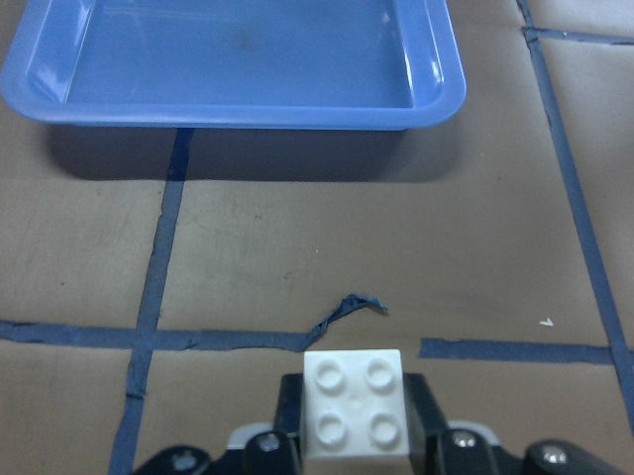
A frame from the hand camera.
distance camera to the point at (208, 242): 24.7 cm
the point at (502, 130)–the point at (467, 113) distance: 2.5 cm
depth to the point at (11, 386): 20.7 cm
